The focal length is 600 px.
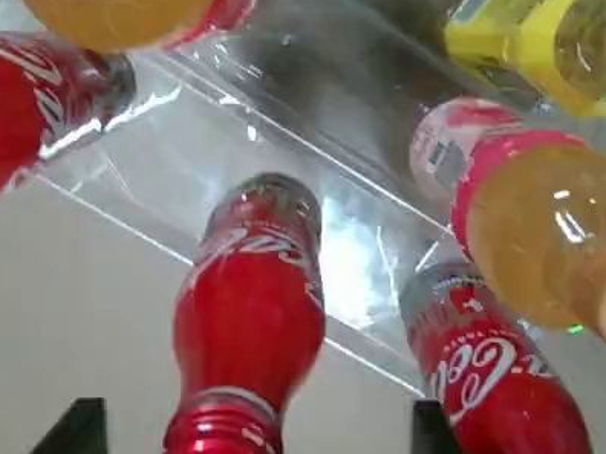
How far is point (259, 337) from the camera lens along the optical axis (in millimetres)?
167

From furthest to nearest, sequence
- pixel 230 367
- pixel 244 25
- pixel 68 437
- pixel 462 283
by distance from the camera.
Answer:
pixel 244 25 > pixel 462 283 > pixel 230 367 > pixel 68 437

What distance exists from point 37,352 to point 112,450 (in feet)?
0.376

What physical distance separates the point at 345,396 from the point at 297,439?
0.200 feet

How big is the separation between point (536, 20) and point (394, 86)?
17.3 cm

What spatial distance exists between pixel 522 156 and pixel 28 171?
6.90 inches

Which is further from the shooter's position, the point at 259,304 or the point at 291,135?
the point at 291,135

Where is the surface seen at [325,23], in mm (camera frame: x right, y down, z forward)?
(15, -143, 416)

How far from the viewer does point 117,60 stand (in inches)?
10.52

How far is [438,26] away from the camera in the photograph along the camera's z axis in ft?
1.364

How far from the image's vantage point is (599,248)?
0.580ft

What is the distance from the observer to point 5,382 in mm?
515

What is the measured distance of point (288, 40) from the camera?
42.0 cm

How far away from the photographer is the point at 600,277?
166mm

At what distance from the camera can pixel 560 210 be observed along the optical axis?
0.655ft

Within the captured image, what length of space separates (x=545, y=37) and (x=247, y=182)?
0.488 ft

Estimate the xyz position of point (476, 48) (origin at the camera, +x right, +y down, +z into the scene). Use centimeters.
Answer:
(10.1, -10.4, 34.6)

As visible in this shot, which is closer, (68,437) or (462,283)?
(68,437)

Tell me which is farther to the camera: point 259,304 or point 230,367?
point 259,304

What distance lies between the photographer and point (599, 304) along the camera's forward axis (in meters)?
0.164

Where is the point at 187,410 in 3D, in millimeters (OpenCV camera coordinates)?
(-28, 44, 141)

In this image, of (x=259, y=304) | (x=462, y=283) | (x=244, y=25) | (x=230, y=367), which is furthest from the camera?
(x=244, y=25)

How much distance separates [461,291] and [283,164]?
0.348 feet
